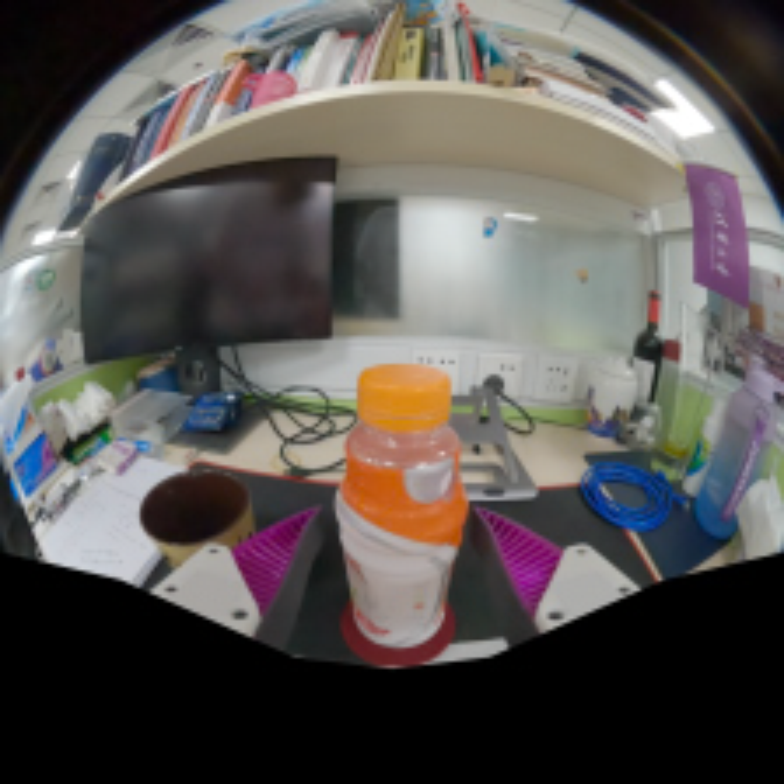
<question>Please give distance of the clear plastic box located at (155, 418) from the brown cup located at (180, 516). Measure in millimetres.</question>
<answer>304</answer>
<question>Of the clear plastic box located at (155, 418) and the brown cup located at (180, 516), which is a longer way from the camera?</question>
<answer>clear plastic box</answer>
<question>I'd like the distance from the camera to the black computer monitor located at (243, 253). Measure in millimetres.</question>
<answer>414</answer>
